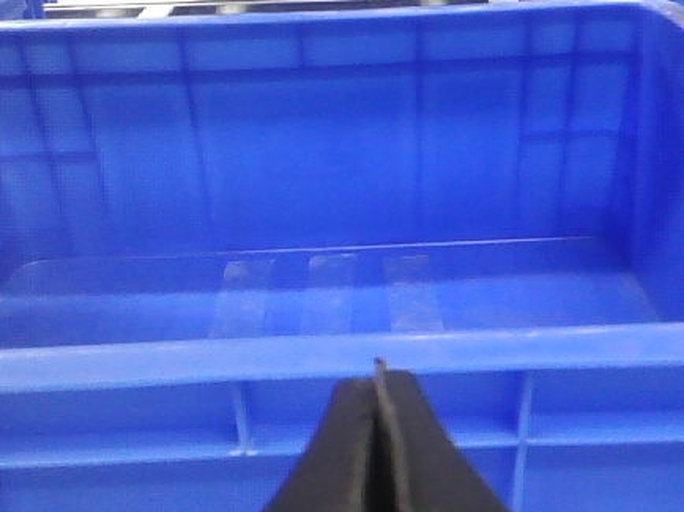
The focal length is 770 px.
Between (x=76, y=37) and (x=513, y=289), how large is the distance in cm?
28.6

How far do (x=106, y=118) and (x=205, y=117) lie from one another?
5.8 centimetres

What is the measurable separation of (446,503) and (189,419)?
4.41 inches

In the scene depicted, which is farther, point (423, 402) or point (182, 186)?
point (182, 186)

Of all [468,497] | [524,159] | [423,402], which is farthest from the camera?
[524,159]

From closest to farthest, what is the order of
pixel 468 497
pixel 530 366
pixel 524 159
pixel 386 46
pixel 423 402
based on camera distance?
pixel 468 497, pixel 423 402, pixel 530 366, pixel 386 46, pixel 524 159

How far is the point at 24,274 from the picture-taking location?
493 mm

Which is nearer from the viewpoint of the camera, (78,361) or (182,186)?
(78,361)

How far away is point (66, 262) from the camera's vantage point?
504 mm

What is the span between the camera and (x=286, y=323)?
436 millimetres

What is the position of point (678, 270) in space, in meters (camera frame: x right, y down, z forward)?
(0.171, 0.007, 0.390)

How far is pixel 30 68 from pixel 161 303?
0.152 metres

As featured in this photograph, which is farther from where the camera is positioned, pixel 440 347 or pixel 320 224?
pixel 320 224

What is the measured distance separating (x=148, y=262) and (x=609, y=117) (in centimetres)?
29.8

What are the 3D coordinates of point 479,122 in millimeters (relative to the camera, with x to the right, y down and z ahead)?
(82, -80, 453)

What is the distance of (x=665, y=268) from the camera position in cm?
40.6

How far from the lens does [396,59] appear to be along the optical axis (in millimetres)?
434

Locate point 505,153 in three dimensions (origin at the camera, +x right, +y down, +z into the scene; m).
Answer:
(0.099, -0.062, 0.463)

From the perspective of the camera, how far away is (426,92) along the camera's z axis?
443 mm

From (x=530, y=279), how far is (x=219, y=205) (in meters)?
0.196

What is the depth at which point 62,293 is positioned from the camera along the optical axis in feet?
1.560

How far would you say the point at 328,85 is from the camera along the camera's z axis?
1.451ft

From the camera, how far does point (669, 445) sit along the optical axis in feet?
0.619
